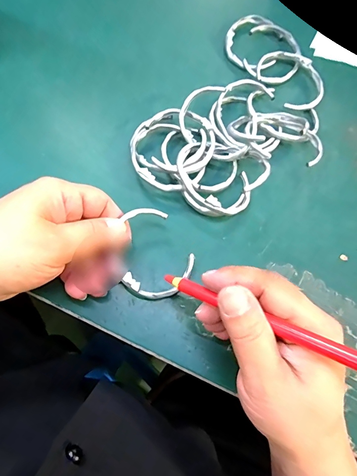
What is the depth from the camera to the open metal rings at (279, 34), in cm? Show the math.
Opposite edges: (228, 29), (296, 71)
Physical size parallel to the image plane ~ 7.9 cm
Size in the image = sqrt((296 - 228)**2 + (71 - 29)**2) = 80 px
Focal length ~ 330 px
Distance from the camera = focal length * physical size / size in the image = 330 * 7.9 / 80 = 32.6 cm
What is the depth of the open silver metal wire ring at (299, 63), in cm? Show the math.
Opposite edges: (257, 79), (321, 79)
Physical size parallel to the image plane ~ 6.0 cm
Size in the image = 321 - 257 = 64 px
Distance from the camera = focal length * physical size / size in the image = 330 * 6.0 / 64 = 30.9 cm
